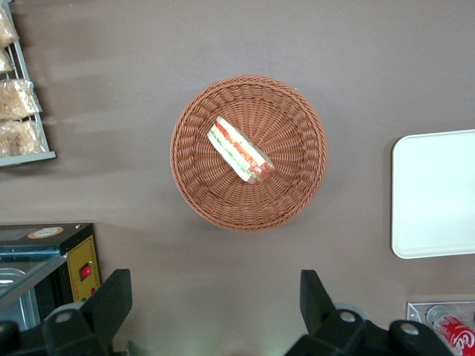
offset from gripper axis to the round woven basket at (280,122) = Right by 9.5 centimeters and up by 10.0 centimeters
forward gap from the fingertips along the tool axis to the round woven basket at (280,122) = 42.1 centimeters
